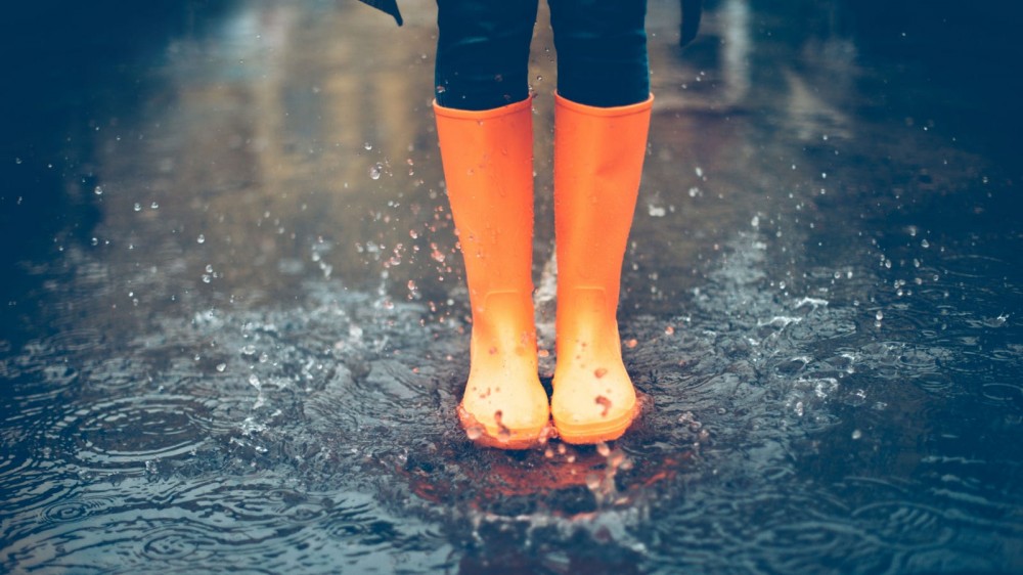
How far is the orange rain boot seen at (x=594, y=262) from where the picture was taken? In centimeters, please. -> 148.7 cm
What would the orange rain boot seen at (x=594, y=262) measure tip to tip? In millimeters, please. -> 350 mm
